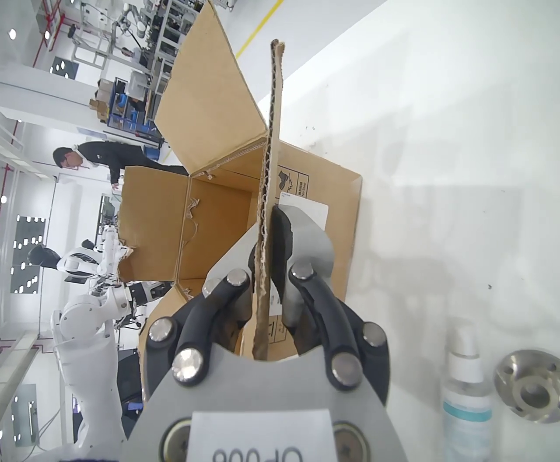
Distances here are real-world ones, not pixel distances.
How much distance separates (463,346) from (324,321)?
0.211 m

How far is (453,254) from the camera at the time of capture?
195 mm

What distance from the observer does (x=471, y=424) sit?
141 mm

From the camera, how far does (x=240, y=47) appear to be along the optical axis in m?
2.266

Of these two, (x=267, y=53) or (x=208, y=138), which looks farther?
(x=267, y=53)

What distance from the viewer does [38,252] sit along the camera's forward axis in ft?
5.239

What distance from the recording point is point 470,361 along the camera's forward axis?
0.514 ft

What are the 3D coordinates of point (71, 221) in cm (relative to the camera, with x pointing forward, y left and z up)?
(549.2, 543.2, 7.3)

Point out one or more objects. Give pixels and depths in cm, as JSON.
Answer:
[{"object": "tag", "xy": [260, 438], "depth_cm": 4.3}]

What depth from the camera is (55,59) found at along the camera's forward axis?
4263mm

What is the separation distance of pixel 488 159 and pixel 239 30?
315.8 centimetres

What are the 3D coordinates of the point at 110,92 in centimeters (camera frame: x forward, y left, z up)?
(461.0, 372.0, 301.9)

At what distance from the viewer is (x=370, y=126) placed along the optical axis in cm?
28.1

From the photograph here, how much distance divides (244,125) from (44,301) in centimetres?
742.4

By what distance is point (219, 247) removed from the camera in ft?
1.580

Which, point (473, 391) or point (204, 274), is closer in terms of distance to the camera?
point (473, 391)

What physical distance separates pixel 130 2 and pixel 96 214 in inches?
199.80

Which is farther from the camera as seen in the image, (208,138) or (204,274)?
(204,274)
